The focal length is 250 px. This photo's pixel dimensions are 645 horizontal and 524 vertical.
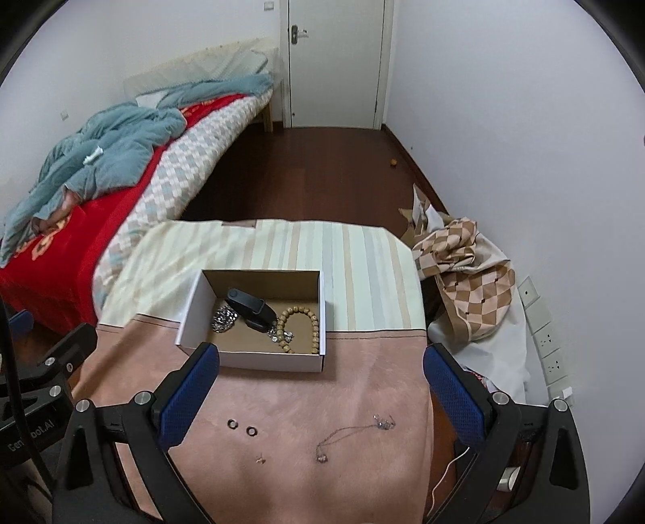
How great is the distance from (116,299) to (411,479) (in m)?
0.572

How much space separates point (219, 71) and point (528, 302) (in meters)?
2.477

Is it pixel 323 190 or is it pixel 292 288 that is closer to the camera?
pixel 292 288

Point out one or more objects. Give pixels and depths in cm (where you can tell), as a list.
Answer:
- small stud (261, 458): 23.7 cm
- wooden bead bracelet (315, 327)
- thin necklace (322, 458)
- silver chain (224, 319)
- white cardboard box (258, 358): 27.0 cm
- closed door (335, 61): 153.5 cm

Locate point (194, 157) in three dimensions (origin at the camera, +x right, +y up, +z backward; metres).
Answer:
(-0.434, 0.398, -0.704)

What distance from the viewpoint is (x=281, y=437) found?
0.257m

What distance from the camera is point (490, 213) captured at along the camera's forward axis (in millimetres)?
797

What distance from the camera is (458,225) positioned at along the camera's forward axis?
71.4cm

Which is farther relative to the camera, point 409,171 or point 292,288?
point 409,171

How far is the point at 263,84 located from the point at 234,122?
748 millimetres

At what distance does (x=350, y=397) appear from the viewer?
294mm

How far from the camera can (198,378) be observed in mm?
84

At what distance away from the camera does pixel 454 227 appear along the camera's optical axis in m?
0.720

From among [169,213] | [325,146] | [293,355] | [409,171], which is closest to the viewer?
[293,355]

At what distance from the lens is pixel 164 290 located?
371mm

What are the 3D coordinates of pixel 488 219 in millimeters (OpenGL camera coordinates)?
(670, 216, -813)

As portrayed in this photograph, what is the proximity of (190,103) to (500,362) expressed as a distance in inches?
86.99

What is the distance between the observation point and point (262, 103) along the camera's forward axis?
134.8cm
